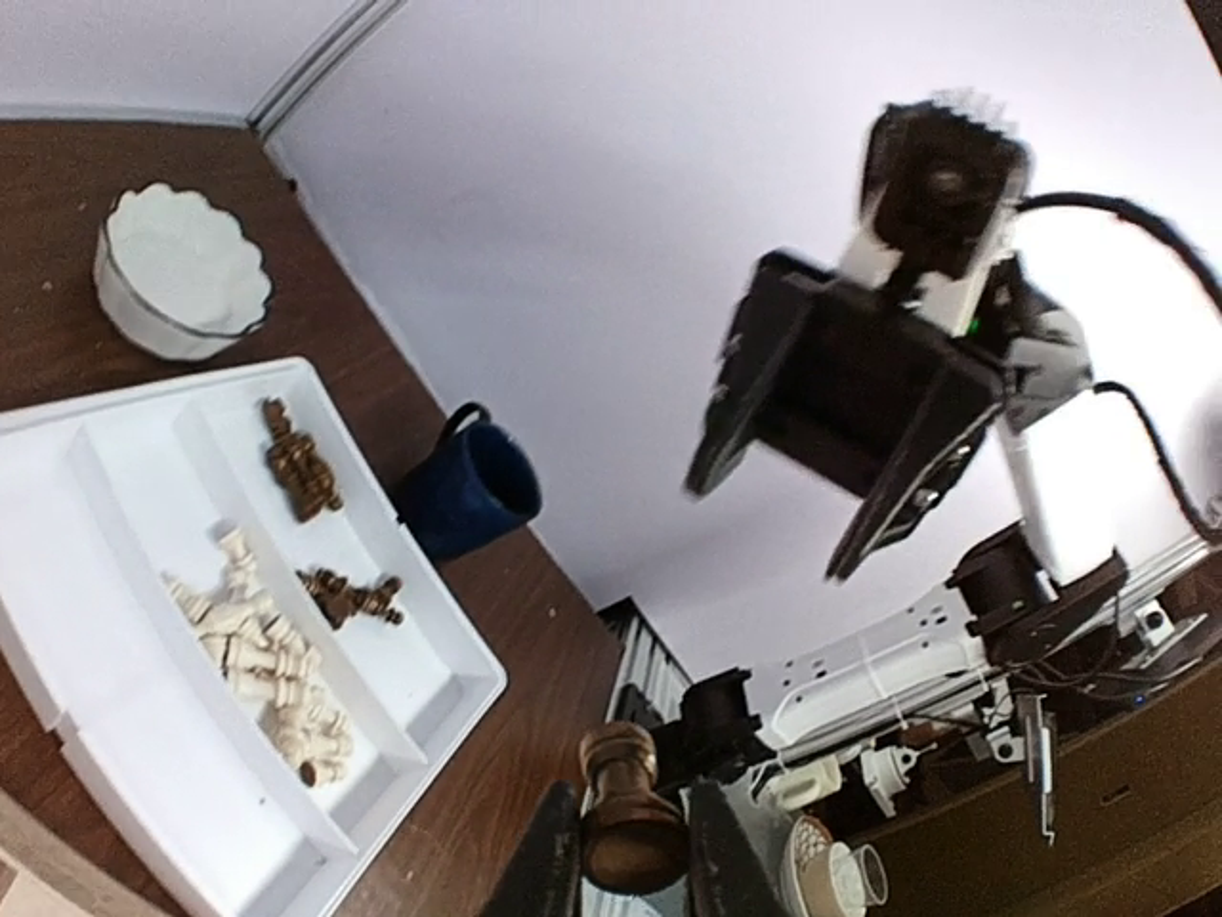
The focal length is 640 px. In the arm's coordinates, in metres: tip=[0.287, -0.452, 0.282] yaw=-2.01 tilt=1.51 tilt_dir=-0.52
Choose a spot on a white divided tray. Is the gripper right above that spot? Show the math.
White divided tray: at (138, 463)
Spot straight below the gripper: (634, 810)
Gap right in the image ≈ -0.133 m
Gap up in the image ≈ 0.201 m
Image right, in the arm's axes = (cos(yaw), sin(yaw)) = (cos(-2.01), sin(-2.01)) = (-0.425, -0.905)
Image up, in the arm's axes = (-sin(yaw), cos(yaw)) = (0.905, -0.425)
Move = gap right × image right + gap up × image up = -0.133 × (-0.425, -0.905) + 0.201 × (0.905, -0.425) = (0.238, 0.035) m
Goal = tip + move = (0.287, -0.452) + (0.238, 0.035) = (0.525, -0.417) m
Distance to move = √(0.238² + 0.035²) = 0.241 m
Lined up (within 0.02 m)? 0.241 ≥ 0.02, so no
